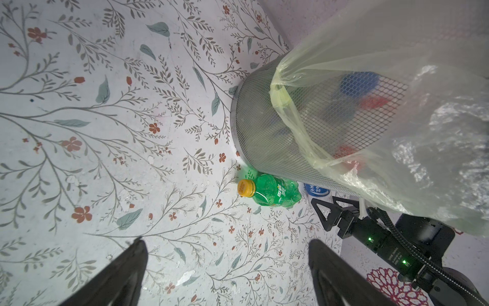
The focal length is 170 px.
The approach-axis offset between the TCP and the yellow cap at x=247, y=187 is 18 centimetres.
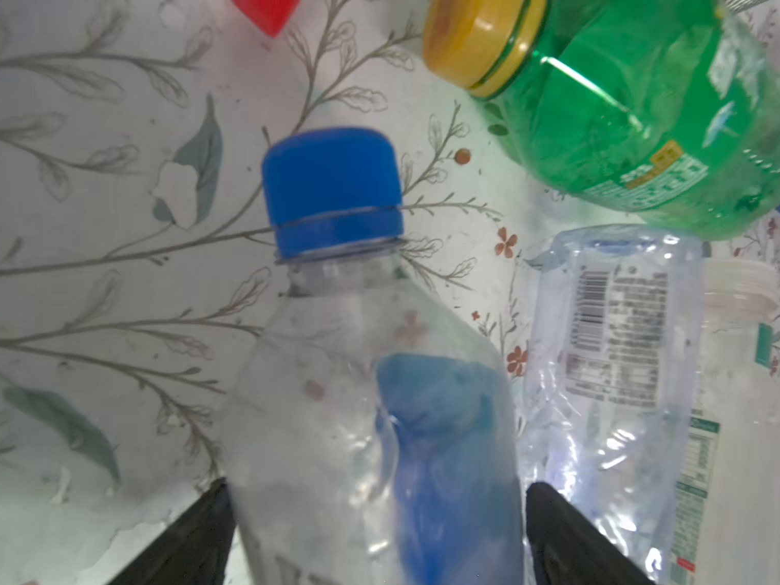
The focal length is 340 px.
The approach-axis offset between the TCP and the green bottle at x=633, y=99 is 5 centimetres.
